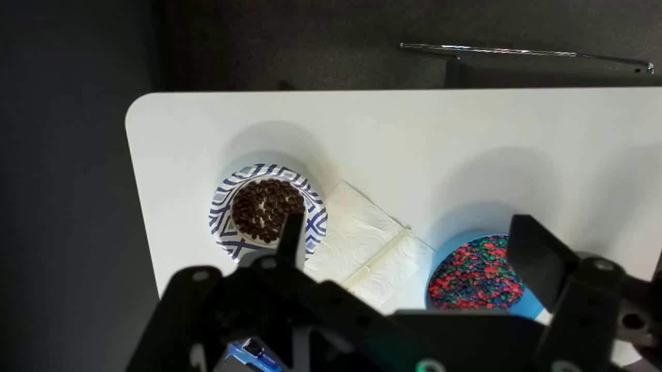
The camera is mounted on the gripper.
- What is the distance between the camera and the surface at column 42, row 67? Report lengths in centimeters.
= 74.2
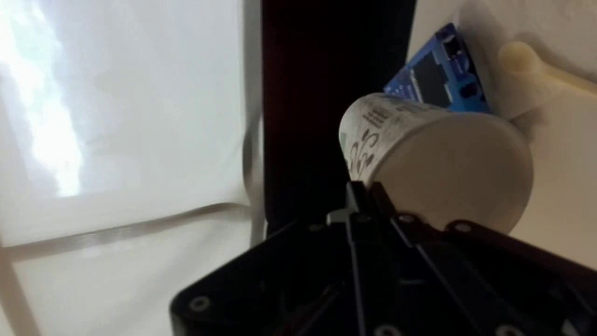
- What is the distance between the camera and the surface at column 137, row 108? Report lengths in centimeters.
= 116.5
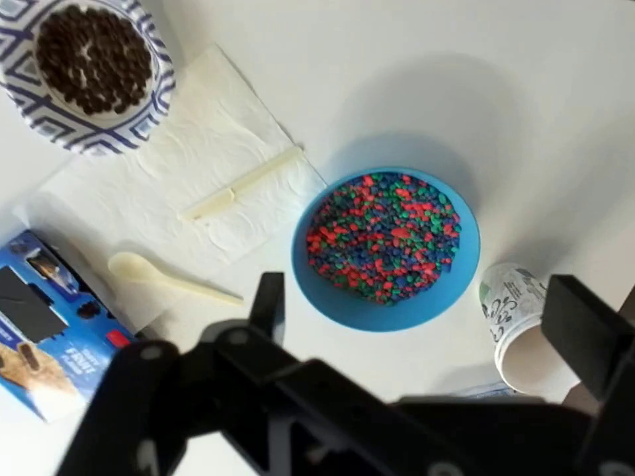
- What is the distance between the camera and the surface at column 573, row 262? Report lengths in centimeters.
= 52.5
